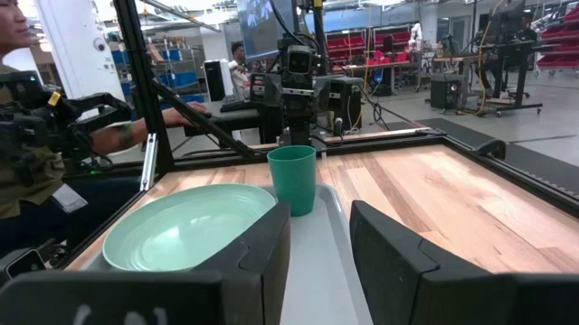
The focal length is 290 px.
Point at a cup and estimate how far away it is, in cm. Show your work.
Pixel: (298, 184)
Edge pixels: (291, 145), (291, 215)
Apparent span = 215 − 145 = 70 px
True span ≈ 11.8 cm
Depth = focal length × true span / apparent span = 290 × 11.8 / 70 = 48.9 cm
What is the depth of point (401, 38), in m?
4.912
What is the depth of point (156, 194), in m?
0.640
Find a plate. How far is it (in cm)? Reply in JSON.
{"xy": [179, 229], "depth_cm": 47.7}
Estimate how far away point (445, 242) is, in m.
0.388
